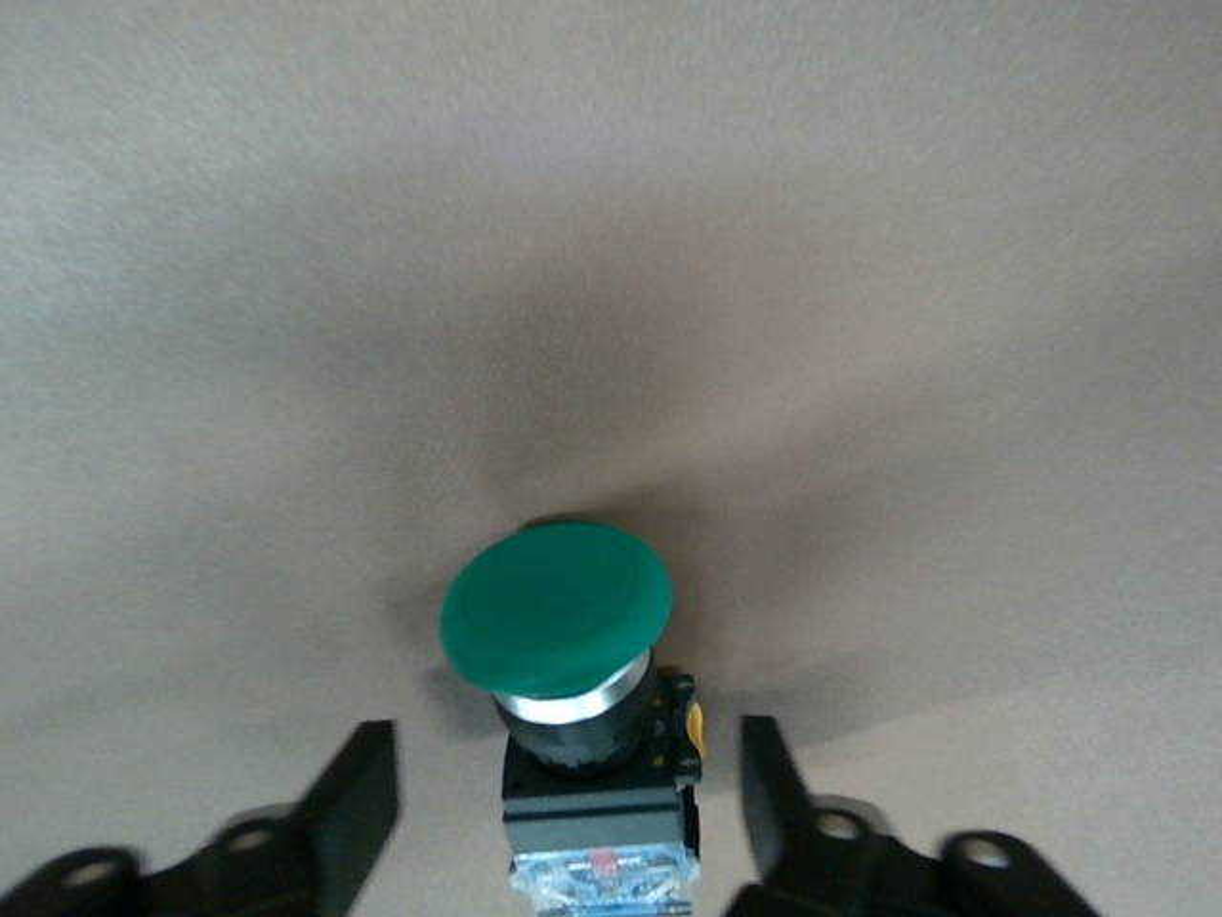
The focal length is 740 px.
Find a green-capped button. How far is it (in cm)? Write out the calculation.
Position in the image: (562, 602)
Edge pixels: (443, 609), (669, 609)
Size in pixels = 669 − 443 = 226 px
Physical size ≈ 3.7 cm
Distance = focal length × physical size / size in pixels = 740 × 3.7 / 226 = 12.1 cm
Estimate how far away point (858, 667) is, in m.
0.152
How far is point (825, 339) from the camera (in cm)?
12.0
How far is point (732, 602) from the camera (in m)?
0.146
